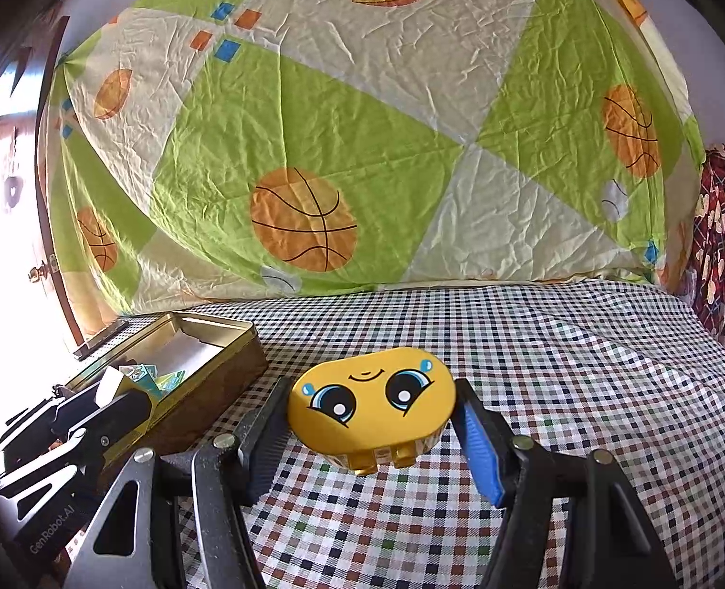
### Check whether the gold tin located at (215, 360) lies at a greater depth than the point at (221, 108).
No

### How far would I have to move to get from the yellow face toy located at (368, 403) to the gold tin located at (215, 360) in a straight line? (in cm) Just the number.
19.4

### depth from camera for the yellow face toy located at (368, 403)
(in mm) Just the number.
98

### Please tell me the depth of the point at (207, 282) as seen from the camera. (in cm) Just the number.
48.6

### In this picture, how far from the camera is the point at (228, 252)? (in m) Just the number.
0.440

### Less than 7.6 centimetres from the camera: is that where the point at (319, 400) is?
No

